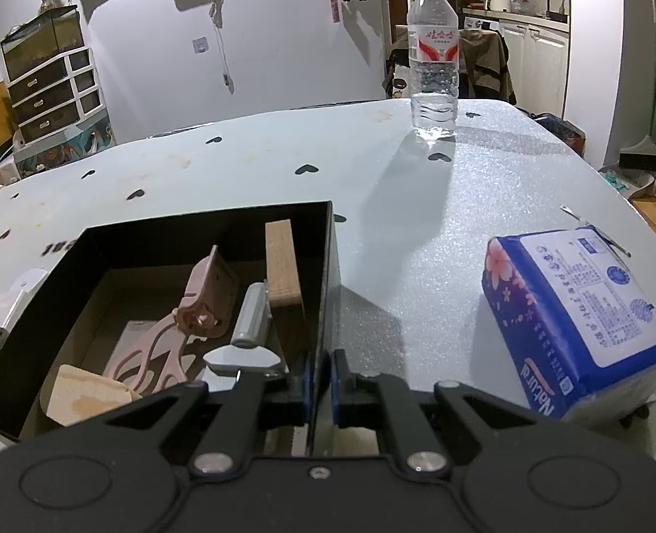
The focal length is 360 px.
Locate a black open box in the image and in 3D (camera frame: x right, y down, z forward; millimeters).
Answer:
(22,349), at (-191, 52, 163)

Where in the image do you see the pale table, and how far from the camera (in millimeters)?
(413, 223), 307 millimeters

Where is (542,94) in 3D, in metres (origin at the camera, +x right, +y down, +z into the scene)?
(1.259, -1.010, 1.691)

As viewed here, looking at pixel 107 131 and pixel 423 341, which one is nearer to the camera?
pixel 423 341

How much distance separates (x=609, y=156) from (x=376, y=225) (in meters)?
1.665

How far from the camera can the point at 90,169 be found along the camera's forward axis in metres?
0.558

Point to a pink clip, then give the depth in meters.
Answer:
[208,306], 0.213 meters

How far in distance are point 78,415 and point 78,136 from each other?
1.282 m

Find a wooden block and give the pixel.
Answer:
(283, 266)

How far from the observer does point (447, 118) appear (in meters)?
0.432

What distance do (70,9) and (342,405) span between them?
1606 millimetres

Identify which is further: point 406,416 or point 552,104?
point 552,104

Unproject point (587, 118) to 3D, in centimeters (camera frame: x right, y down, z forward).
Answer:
(127.8, -72.9, 134.1)

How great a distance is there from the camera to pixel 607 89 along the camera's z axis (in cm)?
112.4

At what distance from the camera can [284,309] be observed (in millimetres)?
161

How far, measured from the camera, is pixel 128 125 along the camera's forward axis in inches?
49.22

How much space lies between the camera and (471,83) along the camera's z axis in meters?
1.086

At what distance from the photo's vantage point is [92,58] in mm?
1039

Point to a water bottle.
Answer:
(433, 56)

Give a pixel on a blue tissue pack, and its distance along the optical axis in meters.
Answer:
(578, 319), 0.145 meters

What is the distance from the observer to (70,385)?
17.2 centimetres

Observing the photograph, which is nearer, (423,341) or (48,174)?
(423,341)

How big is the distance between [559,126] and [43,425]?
2.006 meters
